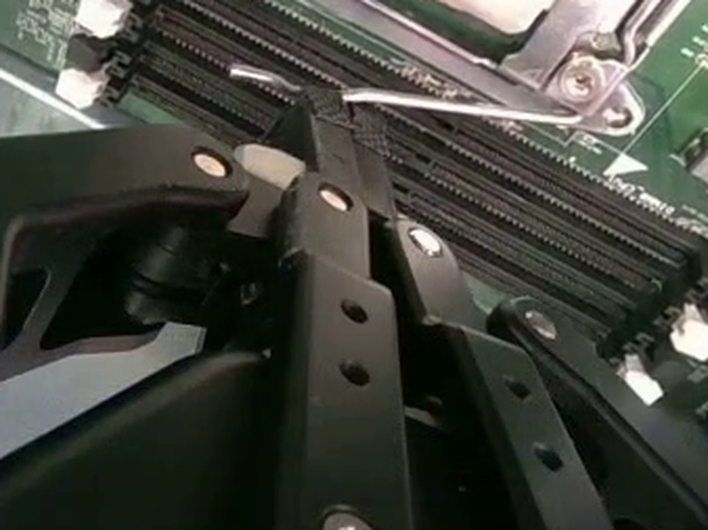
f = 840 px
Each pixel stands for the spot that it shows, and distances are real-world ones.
What's the as-the-crow-flies distance from the spot at pixel <275, 390> to the spot at pixel <602, 401>? Reply in plain English.
Answer:
My estimate is 5 cm.
nearer the camera? the spot at pixel <5, 21> or the spot at pixel <202, 455>
Reply in plain English.
Answer:
The spot at pixel <202, 455> is nearer the lens.
For this image, is the spot at pixel <143, 57> less than 35 cm away from the camera?
Answer:
Yep
distance camera the spot at pixel <313, 202>
Reply in plain English.
Answer:
Maybe 12 cm.
What distance is the spot at pixel <275, 390> from the camera at? Reply in plain English.
Answer:
Around 8 cm.
Nearer to camera: the spot at pixel <223, 357>, or the spot at pixel <602, 401>? Reply in plain English.
Answer:
Going with the spot at pixel <223, 357>.
